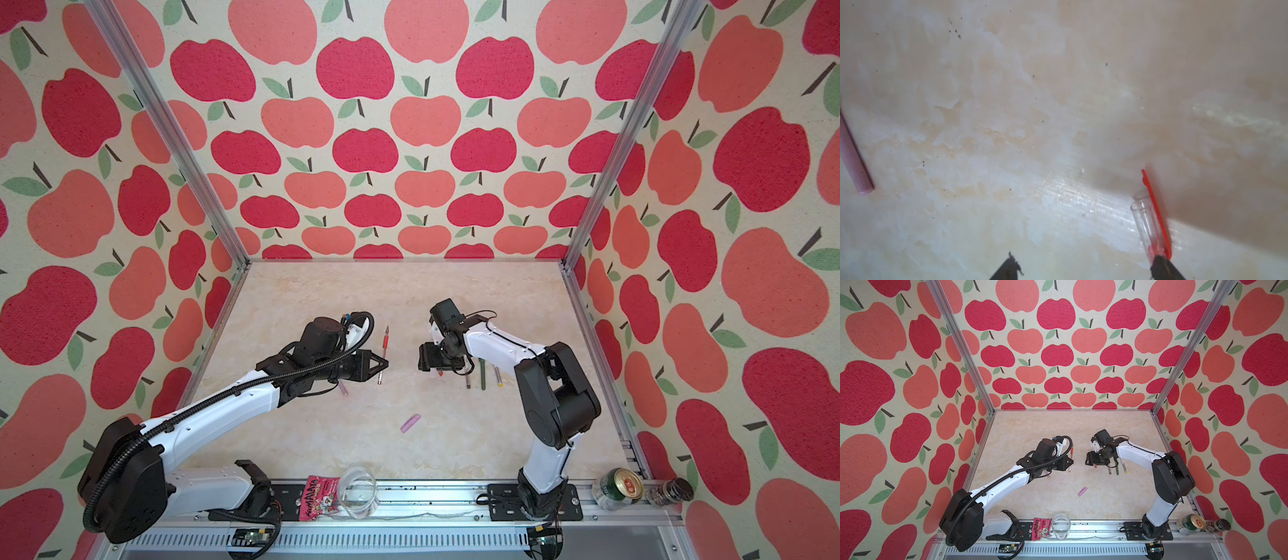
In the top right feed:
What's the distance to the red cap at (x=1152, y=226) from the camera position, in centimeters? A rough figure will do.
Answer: It's 11 cm away.
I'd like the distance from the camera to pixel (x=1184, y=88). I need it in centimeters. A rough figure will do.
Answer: Approximately 10 cm.
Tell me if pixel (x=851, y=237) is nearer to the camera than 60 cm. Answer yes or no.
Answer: yes
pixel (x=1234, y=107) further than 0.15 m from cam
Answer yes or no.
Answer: no
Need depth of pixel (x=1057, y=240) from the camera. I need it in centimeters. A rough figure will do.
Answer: Approximately 14 cm.
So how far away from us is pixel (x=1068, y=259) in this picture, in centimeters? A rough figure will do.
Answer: Roughly 14 cm.
